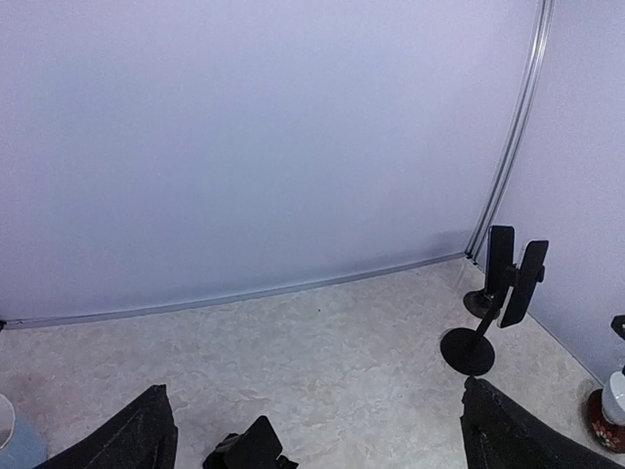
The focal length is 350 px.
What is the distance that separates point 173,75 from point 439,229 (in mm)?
689

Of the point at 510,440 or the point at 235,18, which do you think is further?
the point at 235,18

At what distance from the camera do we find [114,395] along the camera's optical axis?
412 millimetres

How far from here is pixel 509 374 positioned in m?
0.55

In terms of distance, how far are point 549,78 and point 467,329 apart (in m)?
0.63

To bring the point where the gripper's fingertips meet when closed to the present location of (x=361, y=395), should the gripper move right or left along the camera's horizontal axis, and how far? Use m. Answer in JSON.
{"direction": "right", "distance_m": 0.073}

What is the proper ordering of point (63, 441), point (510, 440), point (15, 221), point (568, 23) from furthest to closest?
1. point (568, 23)
2. point (15, 221)
3. point (63, 441)
4. point (510, 440)

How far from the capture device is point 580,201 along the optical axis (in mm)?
626

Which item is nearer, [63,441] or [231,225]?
[63,441]

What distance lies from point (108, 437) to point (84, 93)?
47.8 cm

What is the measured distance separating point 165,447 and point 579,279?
87.4 cm

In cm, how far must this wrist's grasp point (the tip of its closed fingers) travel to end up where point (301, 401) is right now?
42.4

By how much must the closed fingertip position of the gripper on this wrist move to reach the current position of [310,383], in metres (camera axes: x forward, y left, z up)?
(0.407, 0.007, -0.179)

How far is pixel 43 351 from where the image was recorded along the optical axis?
43.4 cm

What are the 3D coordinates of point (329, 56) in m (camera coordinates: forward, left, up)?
(0.496, -0.025, 0.282)

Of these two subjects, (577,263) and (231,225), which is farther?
(577,263)

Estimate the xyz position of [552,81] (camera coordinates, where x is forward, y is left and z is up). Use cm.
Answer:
(63.9, -57.8, 37.1)

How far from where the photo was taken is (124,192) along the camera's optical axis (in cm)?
47.5

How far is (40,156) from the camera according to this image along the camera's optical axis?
386mm

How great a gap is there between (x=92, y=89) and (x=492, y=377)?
0.80 meters

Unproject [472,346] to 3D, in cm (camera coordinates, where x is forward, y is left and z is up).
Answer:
(57.6, -29.6, -20.8)

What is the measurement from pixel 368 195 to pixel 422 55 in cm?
29.6

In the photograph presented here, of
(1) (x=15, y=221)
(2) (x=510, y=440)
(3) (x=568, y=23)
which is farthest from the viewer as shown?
(3) (x=568, y=23)

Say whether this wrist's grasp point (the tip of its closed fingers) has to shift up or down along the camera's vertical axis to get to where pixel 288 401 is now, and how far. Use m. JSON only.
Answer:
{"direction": "down", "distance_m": 0.194}

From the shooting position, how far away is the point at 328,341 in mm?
583

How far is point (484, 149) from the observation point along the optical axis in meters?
0.75

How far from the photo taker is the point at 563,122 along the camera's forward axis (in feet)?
2.08
